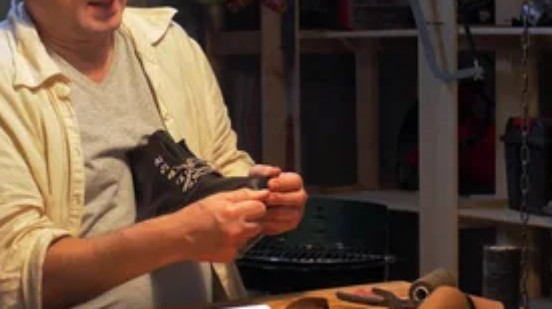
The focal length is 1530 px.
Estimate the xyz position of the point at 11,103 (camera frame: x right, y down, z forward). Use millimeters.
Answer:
(-432, -83, 2491)

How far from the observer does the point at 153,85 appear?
8.88ft

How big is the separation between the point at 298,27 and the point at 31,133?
2.54 m

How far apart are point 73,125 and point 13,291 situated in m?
0.32

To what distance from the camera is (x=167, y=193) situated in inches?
100

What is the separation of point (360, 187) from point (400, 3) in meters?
0.66

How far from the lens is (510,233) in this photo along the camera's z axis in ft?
14.5

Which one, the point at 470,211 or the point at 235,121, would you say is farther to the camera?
the point at 235,121

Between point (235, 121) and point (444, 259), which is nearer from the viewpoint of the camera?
point (444, 259)

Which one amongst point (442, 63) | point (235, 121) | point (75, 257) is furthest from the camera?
point (235, 121)

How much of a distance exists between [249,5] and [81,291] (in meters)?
3.07

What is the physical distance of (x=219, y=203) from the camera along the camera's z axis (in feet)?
7.79

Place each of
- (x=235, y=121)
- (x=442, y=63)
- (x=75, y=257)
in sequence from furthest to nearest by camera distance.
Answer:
(x=235, y=121) > (x=442, y=63) > (x=75, y=257)

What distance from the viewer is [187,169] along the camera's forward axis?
253cm

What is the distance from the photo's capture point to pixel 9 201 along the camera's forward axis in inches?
94.9

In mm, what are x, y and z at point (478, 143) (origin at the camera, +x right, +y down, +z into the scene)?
(629, -34, 4752)

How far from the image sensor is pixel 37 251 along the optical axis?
2.37m

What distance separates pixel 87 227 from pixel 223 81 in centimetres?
287

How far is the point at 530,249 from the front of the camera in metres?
4.68

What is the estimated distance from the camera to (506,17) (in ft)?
14.7

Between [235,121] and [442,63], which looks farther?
[235,121]

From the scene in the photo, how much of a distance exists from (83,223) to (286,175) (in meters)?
0.37

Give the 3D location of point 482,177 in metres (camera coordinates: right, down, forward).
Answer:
(0.64, 0.07, 4.77)
